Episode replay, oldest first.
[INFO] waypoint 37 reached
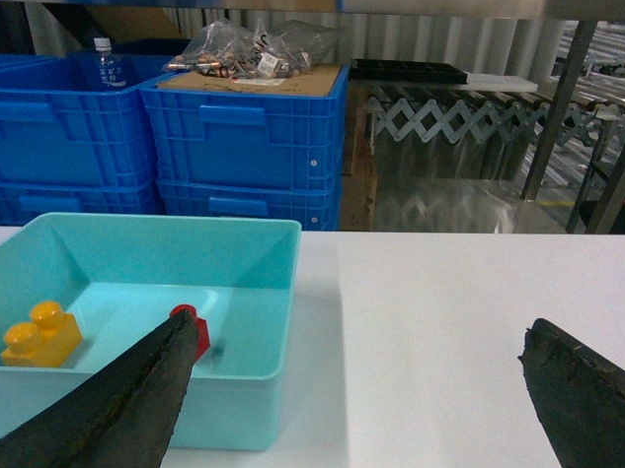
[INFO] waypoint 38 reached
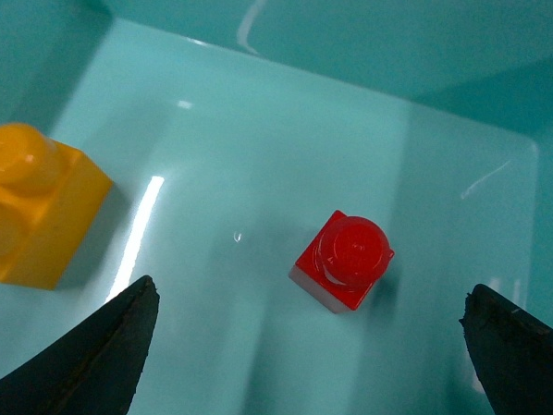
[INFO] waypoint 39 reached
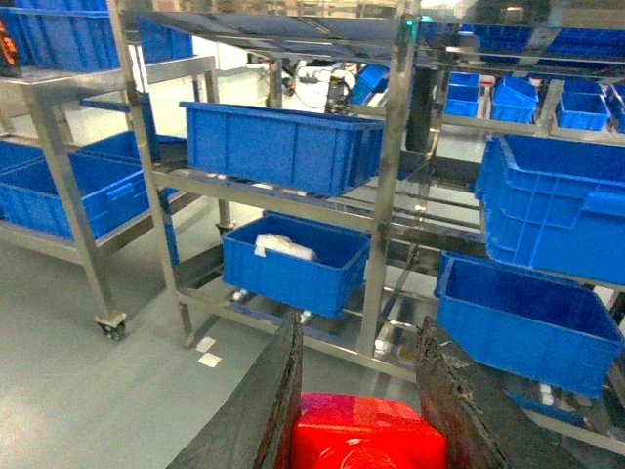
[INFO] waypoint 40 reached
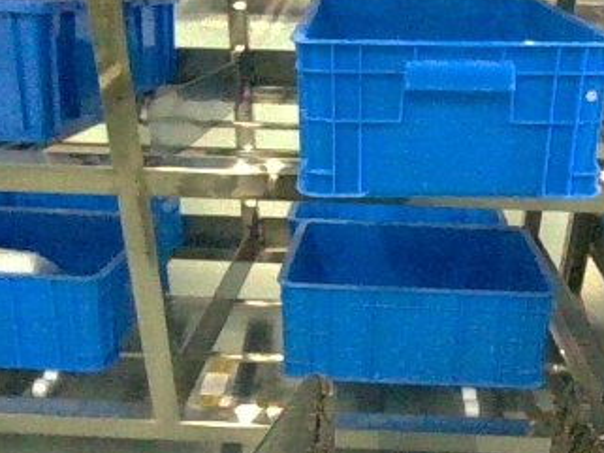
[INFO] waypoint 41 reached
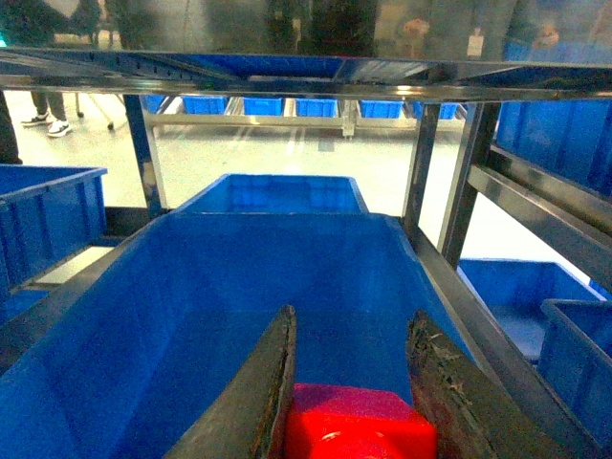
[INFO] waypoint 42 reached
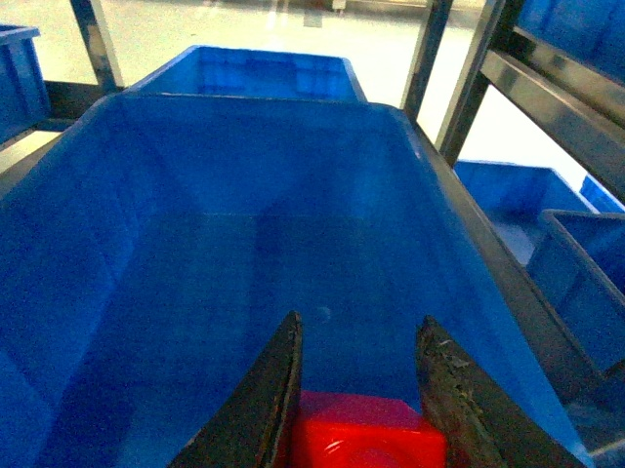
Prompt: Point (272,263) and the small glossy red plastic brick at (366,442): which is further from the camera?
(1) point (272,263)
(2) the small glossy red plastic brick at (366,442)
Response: (1) point (272,263)

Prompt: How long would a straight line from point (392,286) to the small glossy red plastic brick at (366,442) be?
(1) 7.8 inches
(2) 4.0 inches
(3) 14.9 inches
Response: (3) 14.9 inches

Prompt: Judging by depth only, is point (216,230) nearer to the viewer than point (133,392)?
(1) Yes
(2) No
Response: (2) No

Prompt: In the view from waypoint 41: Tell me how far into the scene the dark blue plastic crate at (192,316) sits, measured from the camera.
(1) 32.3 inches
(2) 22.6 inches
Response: (2) 22.6 inches

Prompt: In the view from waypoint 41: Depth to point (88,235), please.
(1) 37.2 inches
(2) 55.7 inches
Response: (1) 37.2 inches

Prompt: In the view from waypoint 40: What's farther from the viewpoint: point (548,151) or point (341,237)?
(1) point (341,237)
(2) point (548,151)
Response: (1) point (341,237)

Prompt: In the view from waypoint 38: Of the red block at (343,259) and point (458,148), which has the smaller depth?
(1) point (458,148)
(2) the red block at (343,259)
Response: (2) the red block at (343,259)

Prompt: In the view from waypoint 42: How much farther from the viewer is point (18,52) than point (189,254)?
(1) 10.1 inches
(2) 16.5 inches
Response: (1) 10.1 inches

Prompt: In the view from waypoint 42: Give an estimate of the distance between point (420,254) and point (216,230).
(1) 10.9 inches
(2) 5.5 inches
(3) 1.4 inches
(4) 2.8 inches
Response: (1) 10.9 inches

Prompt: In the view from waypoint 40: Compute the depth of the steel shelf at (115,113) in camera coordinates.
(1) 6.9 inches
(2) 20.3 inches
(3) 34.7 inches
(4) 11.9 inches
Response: (3) 34.7 inches

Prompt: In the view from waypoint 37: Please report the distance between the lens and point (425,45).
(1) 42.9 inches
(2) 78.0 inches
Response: (2) 78.0 inches

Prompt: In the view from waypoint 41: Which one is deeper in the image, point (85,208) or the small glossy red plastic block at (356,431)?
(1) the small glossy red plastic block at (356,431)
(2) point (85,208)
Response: (2) point (85,208)

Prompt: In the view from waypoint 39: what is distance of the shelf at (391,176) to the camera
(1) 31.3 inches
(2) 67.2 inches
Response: (1) 31.3 inches

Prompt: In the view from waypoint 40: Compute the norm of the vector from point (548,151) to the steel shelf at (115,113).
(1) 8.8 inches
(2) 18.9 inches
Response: (2) 18.9 inches

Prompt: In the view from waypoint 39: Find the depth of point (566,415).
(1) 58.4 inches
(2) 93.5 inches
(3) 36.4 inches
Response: (3) 36.4 inches

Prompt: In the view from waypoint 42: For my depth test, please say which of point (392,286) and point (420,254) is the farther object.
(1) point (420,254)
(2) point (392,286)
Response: (2) point (392,286)

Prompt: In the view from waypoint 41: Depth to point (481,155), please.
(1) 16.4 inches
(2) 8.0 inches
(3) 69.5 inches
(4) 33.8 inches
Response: (4) 33.8 inches

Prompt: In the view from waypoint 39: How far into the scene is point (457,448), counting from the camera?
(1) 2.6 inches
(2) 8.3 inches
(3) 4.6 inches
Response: (1) 2.6 inches

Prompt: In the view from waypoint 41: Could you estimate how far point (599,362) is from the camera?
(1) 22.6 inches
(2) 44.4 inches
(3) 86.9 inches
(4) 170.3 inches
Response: (1) 22.6 inches

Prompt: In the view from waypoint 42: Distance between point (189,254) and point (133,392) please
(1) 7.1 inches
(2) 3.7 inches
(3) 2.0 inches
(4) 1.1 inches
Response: (1) 7.1 inches

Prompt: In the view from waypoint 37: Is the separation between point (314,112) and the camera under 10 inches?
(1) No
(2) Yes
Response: (1) No

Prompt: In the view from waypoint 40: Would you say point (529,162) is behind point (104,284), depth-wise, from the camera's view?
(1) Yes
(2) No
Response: (2) No

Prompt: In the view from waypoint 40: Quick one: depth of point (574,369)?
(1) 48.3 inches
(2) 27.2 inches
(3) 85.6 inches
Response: (1) 48.3 inches

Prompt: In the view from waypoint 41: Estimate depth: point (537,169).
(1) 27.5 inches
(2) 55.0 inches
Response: (1) 27.5 inches

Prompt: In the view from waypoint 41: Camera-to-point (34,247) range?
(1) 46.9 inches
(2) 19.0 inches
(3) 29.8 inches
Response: (3) 29.8 inches

